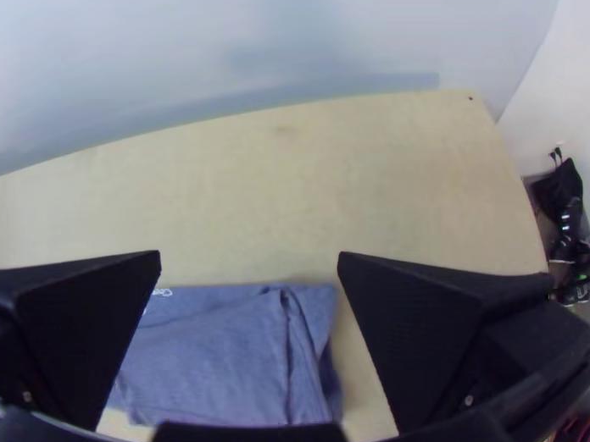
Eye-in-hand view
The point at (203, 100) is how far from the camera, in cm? 48 centimetres.
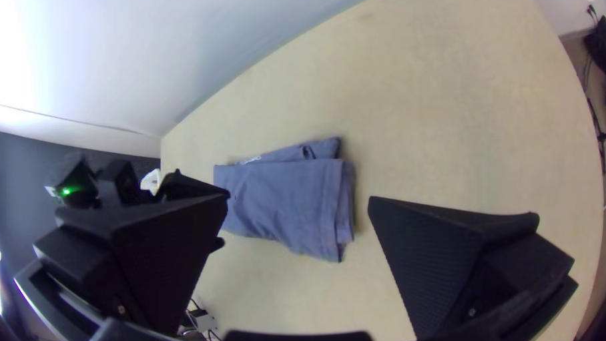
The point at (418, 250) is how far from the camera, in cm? 7 centimetres.
